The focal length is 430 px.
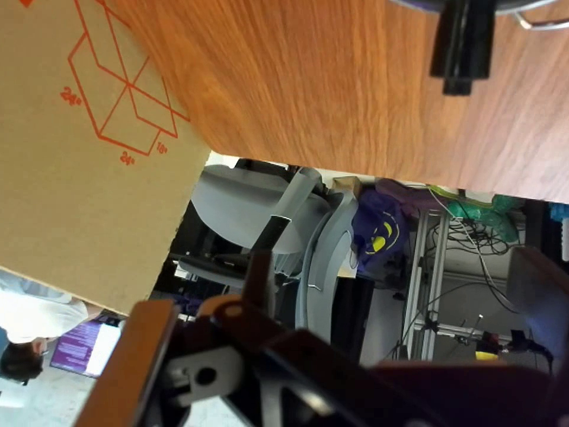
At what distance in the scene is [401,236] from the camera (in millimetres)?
2071

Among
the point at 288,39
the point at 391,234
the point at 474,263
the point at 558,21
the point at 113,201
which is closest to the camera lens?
the point at 558,21

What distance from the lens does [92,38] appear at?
279 mm

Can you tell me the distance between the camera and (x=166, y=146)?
14.80 inches

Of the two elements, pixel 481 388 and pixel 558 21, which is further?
pixel 558 21

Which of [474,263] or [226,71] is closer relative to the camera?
[226,71]

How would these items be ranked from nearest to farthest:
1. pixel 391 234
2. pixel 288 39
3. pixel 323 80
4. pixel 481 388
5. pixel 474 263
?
1. pixel 481 388
2. pixel 288 39
3. pixel 323 80
4. pixel 391 234
5. pixel 474 263

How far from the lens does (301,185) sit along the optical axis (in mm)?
1199

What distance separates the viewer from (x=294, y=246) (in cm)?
135.0

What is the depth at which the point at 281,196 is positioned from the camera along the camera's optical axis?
1247 mm

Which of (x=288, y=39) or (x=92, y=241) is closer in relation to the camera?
(x=288, y=39)

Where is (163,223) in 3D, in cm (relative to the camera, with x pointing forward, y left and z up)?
(39.6, 10.7, -0.9)

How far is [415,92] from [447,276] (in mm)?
2301

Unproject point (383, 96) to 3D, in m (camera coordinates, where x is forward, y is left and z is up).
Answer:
(0.279, -0.064, 0.076)

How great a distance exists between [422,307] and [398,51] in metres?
2.01

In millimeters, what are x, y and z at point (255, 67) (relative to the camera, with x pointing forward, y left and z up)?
(293, 19, 98)

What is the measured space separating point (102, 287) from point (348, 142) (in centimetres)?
21.7

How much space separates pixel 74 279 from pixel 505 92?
301 mm

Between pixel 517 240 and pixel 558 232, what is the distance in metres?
0.48

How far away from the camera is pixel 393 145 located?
0.33 meters

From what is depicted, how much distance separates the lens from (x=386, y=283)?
2.45 meters

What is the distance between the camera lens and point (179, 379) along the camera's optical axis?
101 millimetres

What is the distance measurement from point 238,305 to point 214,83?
0.799 ft
